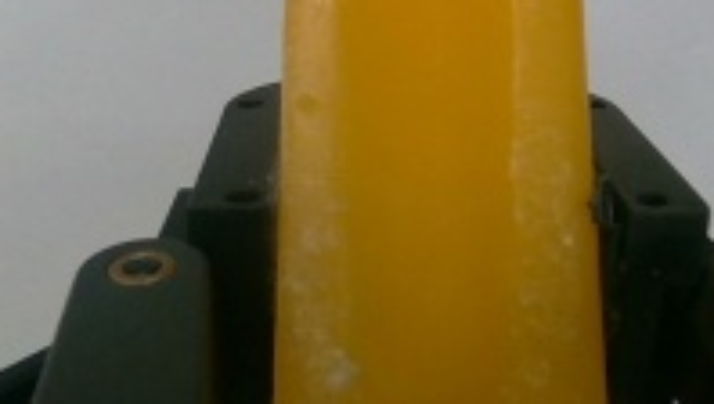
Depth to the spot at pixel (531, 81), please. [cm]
8.3
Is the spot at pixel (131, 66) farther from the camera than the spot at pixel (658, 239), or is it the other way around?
spot at pixel (131, 66)
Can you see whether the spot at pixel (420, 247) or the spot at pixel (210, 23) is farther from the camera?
spot at pixel (210, 23)
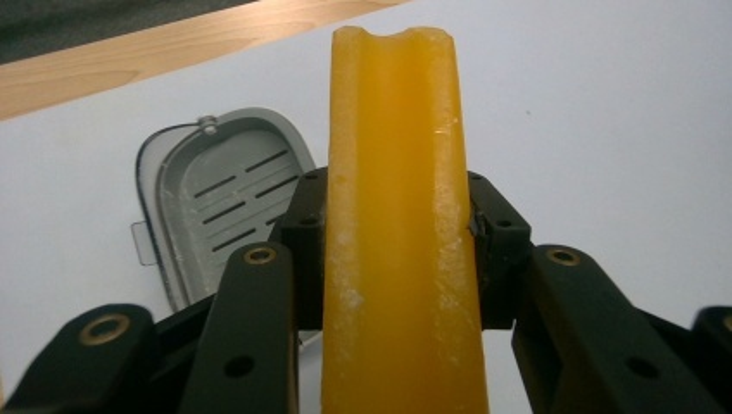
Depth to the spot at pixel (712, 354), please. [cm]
5.9
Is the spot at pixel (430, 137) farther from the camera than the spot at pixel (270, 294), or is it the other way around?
spot at pixel (430, 137)
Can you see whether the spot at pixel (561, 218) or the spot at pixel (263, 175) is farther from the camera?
spot at pixel (561, 218)
